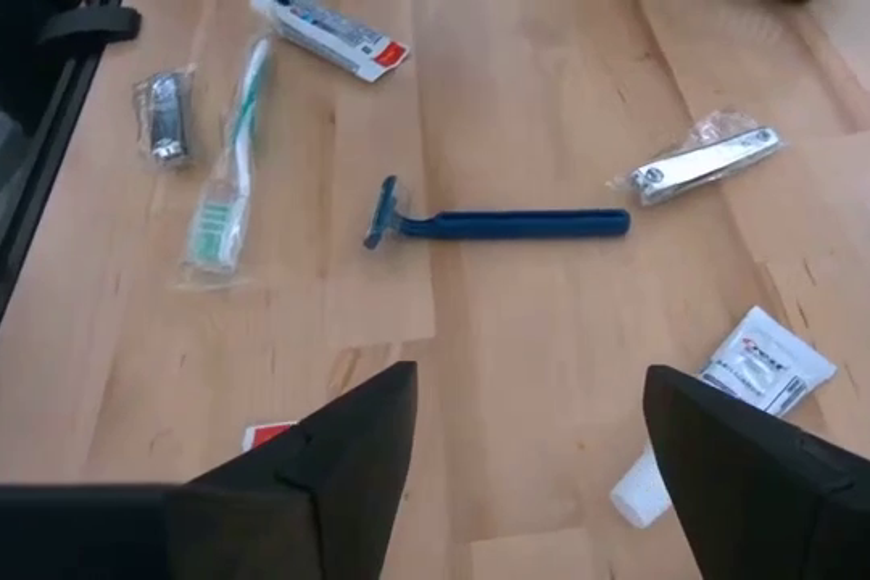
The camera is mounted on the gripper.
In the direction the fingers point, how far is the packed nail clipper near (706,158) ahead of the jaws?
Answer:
Around 0.149 m to go.
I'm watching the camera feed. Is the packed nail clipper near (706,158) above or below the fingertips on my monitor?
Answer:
In the photo, the packed nail clipper near (706,158) is above the fingertips.
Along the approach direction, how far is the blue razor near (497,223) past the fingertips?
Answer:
Roughly 0.132 m.
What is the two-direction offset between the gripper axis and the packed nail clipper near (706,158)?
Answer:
You'd move 0.088 m right and 0.029 m up.
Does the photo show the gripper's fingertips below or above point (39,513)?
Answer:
In the photo, the gripper's fingertips are above point (39,513).
